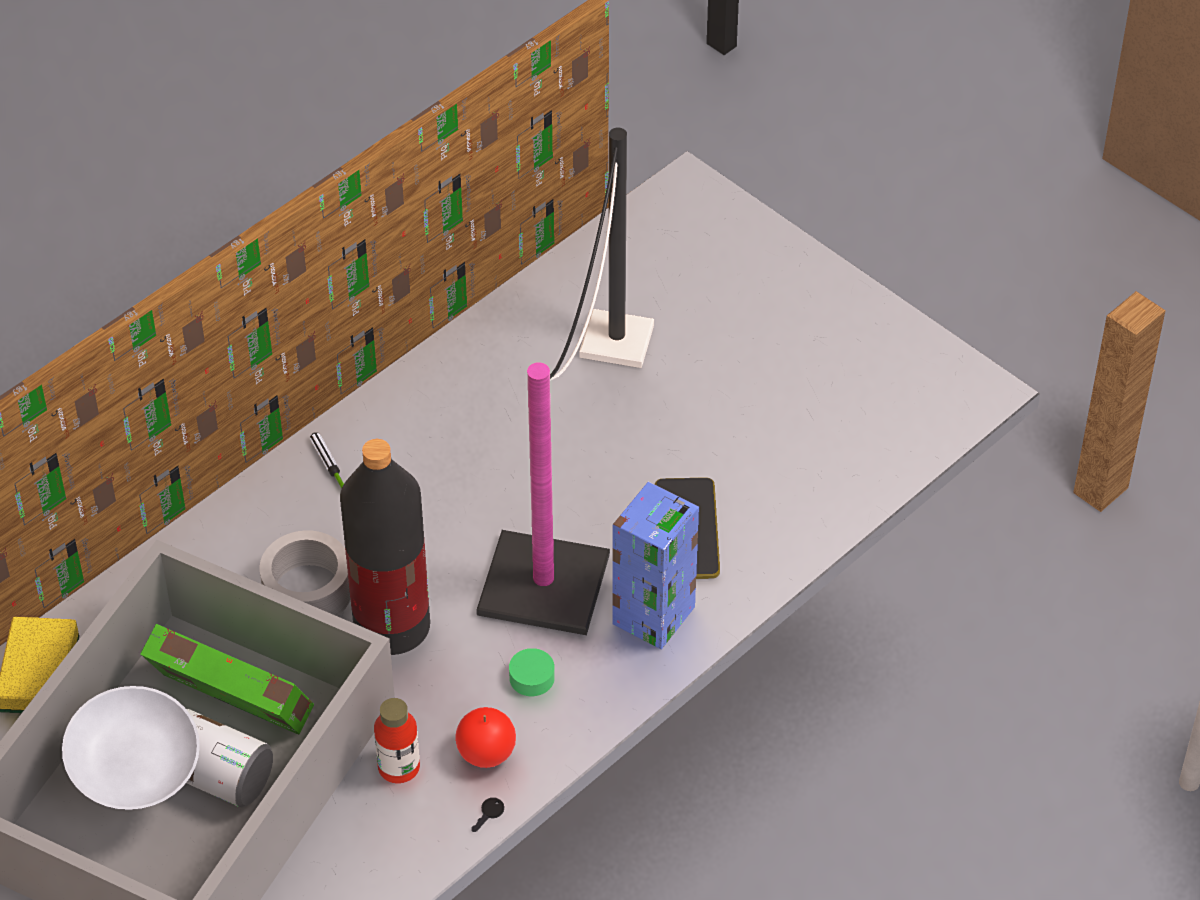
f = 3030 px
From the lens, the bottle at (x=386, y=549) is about 3.29m away.
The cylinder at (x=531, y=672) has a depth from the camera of 3.40m.
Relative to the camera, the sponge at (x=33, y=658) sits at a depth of 3.40m.
